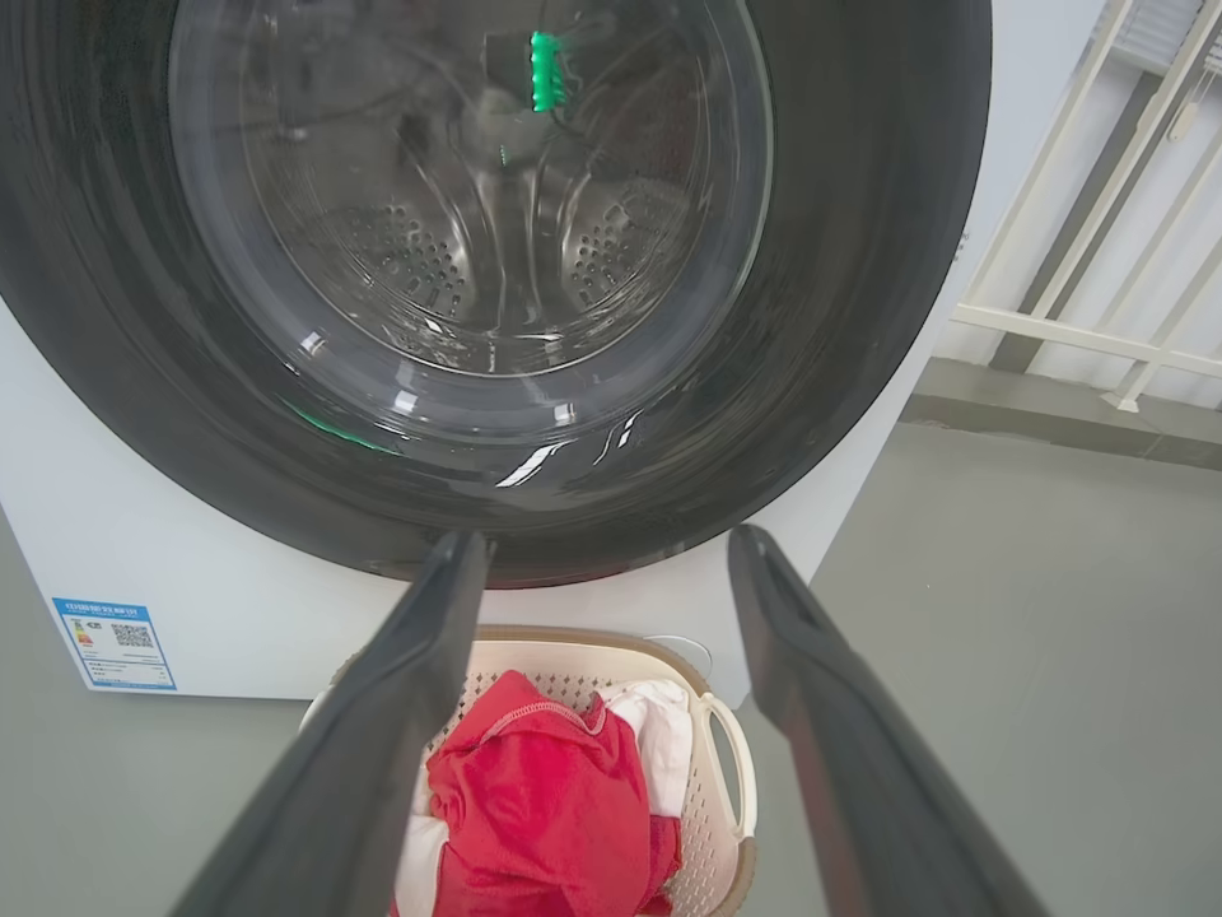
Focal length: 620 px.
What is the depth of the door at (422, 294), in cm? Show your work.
Actual span ≈ 47.8 cm
Edges: (1, 294), (936, 294)
Span in pixels = 936 - 1 = 935 px
Distance from the camera = focal length * actual span / span in pixels = 620 * 47.8 / 935 = 31.7 cm
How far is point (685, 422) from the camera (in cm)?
38.7
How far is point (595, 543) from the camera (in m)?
0.42
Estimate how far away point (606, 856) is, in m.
0.40
